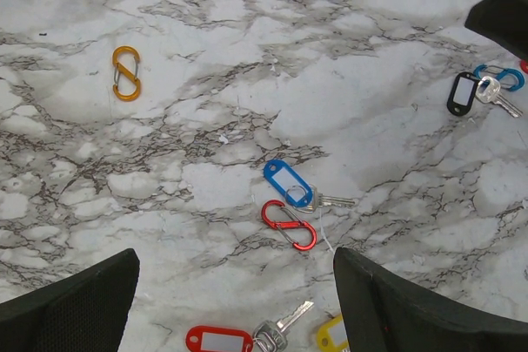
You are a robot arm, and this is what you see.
Question: Scanning the photo from the right edge inward, does the red-tagged key seen at <206, 340> show up later than the blue clip seen at <502, 73>?
(1) no
(2) yes
Answer: 2

Question: Along the image's horizontal, which way should someone push the blue clip seen at <502, 73> to move it toward the red-tagged key seen at <206, 340>, left or right?
(1) right
(2) left
Answer: 2

